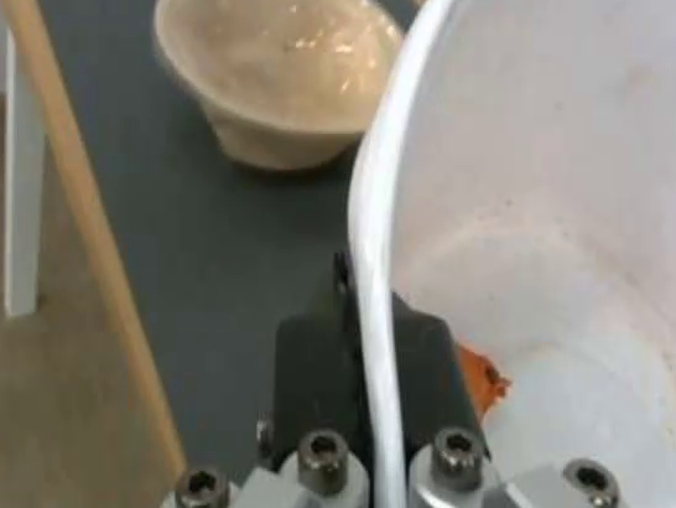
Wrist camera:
### How far into the scene is the white bowl at [643, 202], counting from the camera, in centimeters?
21.6 cm

### What's the range from the camera to the spot at [400, 429], in centimeters?
10.0 cm

### Estimate the camera's range to the spot at [6, 316]. (Unit: centimeters)
107.0 cm

### Which is nearer in depth, the spot at [110, 233] or the spot at [556, 395]?
The spot at [556, 395]

### What distance separates the spot at [346, 348] from the white bowl at [643, 202], in centimeters?
14.5 cm

### Please tell me the depth of the spot at [542, 61] as seen from the camera. (Unit: centimeters)
18.8 cm

### Is the separation between the spot at [346, 348] and the camera under 30 cm? Reply YES or NO.
YES

